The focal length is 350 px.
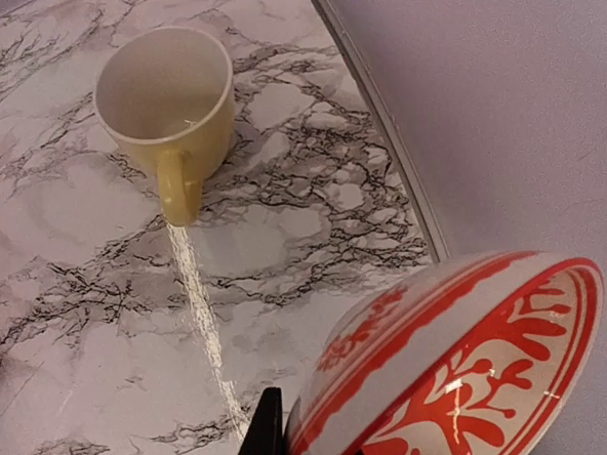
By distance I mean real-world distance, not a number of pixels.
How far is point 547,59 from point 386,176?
0.161 metres

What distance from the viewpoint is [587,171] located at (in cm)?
15.5

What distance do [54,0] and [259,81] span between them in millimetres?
289

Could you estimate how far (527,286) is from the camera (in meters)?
0.065

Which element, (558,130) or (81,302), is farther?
(81,302)

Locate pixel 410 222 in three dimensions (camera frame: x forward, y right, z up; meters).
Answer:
(0.283, 0.088, 0.004)

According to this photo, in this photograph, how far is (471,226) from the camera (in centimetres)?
27.5

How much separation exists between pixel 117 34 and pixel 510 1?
339mm

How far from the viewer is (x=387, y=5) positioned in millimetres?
278

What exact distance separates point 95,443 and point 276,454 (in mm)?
249

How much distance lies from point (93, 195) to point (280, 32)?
22.6cm

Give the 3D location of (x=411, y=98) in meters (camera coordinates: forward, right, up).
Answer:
(0.303, 0.101, 0.118)

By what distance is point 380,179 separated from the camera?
11.28 inches

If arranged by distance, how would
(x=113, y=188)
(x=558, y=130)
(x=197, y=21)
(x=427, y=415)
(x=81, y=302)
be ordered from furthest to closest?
(x=197, y=21) → (x=113, y=188) → (x=81, y=302) → (x=558, y=130) → (x=427, y=415)

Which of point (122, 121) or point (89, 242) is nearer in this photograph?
point (122, 121)

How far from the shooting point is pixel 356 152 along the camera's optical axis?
28.8 cm

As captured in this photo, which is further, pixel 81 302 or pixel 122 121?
pixel 81 302

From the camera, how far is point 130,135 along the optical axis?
20.1 centimetres

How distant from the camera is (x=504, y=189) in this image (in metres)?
0.228

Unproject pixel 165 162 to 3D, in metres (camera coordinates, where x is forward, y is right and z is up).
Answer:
(0.169, -0.070, 0.033)

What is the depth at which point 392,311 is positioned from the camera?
76 millimetres

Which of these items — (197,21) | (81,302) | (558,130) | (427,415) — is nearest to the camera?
(427,415)

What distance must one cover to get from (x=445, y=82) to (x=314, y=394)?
0.854 ft
